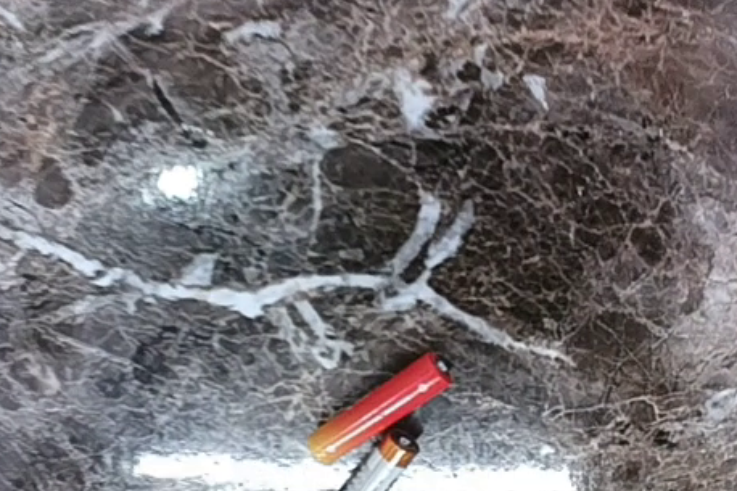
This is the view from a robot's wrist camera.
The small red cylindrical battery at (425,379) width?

1.0cm

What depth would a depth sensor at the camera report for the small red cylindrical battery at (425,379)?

13.5cm

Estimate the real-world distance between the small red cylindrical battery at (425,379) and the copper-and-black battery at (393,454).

2.4cm

